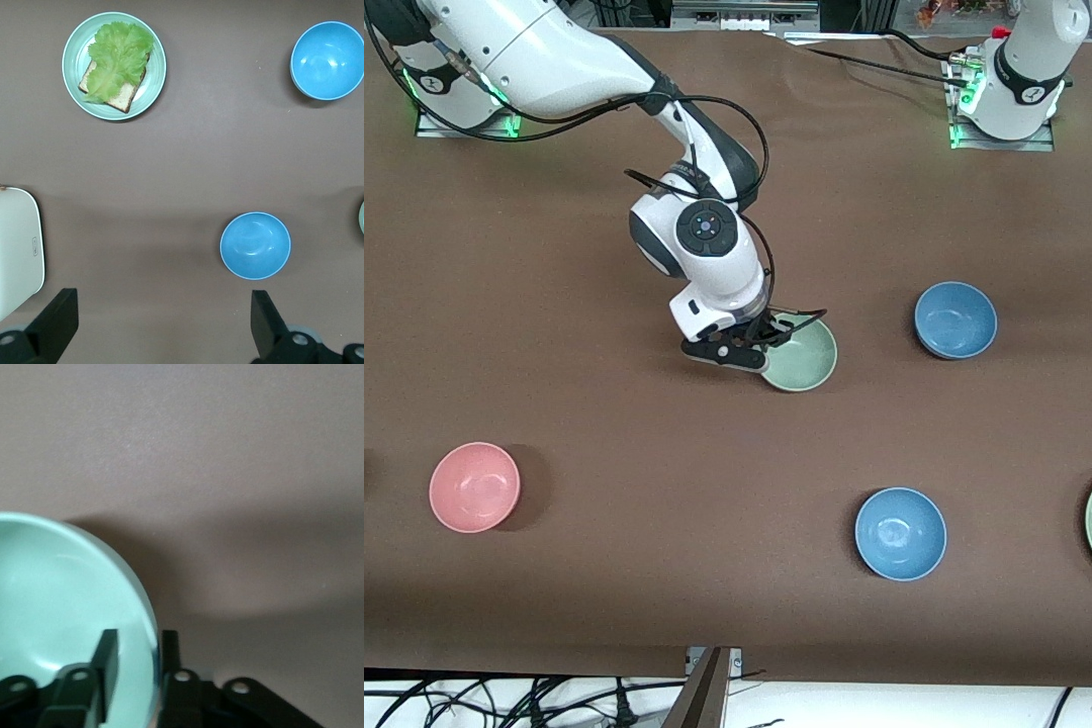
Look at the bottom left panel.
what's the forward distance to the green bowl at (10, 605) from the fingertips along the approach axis 4.4 cm
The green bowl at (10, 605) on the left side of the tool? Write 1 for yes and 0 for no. 1
